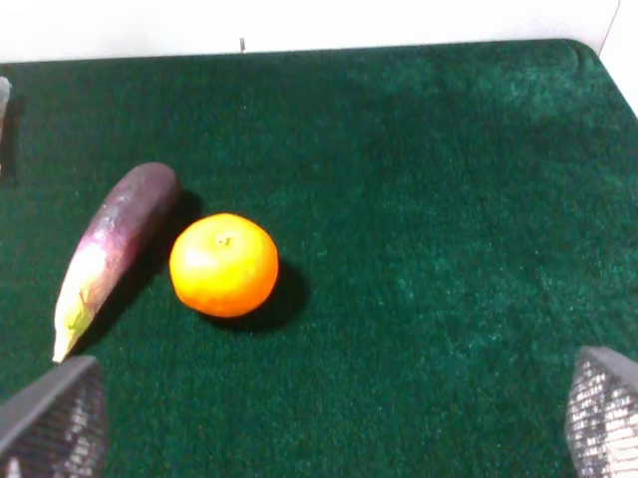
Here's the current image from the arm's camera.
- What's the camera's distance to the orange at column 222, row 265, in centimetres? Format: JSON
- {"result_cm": 39.9}
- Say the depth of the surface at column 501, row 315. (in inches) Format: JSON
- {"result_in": 17.0}
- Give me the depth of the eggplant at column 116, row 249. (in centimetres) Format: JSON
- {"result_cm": 43.3}
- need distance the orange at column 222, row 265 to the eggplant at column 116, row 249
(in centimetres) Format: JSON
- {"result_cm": 8.9}
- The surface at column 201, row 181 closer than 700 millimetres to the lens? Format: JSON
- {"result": true}
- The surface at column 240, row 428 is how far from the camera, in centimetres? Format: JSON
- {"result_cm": 38.0}
